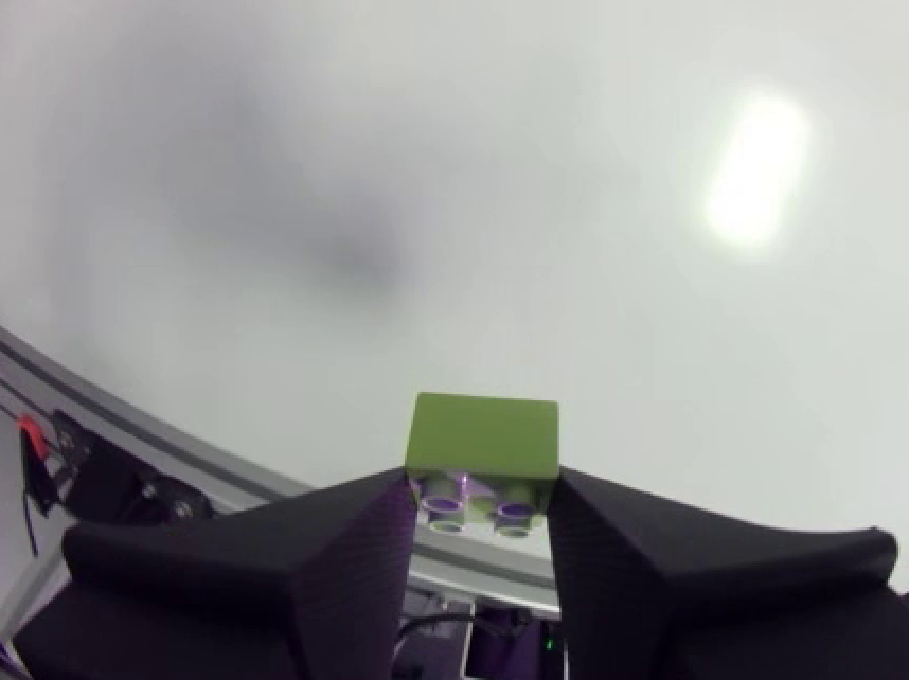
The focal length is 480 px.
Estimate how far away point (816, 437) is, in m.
0.235
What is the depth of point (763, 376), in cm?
22.1
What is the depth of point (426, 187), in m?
0.197
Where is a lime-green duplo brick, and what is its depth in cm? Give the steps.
Position in the image: (484, 441)
Edge pixels: (406, 459), (558, 471)
Size in the image = √((558 - 406)² + (471 - 459)²) = 152 px
Real size ≈ 3.2 cm
Distance from the camera = focal length · real size / size in the image = 480 · 3.2 / 152 = 10.1 cm
